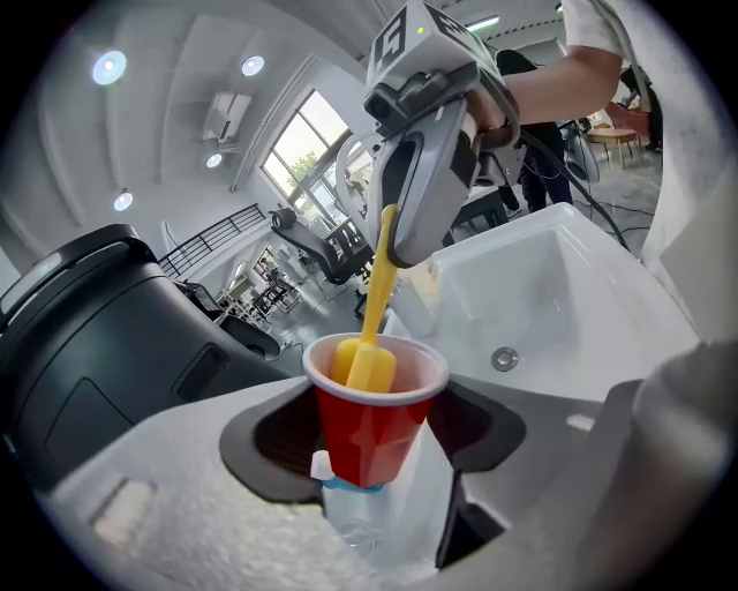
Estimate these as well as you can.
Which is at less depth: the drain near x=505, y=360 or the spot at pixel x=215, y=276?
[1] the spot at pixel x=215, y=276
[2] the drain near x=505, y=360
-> [2]
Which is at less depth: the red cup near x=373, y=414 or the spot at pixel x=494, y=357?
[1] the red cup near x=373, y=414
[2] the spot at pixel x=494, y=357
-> [1]
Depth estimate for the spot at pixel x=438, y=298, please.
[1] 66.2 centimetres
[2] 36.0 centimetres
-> [2]
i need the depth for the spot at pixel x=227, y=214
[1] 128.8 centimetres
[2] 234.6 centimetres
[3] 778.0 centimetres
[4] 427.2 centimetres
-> [4]
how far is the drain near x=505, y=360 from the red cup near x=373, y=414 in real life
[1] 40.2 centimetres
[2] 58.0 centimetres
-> [1]
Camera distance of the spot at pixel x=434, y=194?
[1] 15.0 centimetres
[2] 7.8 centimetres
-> [2]
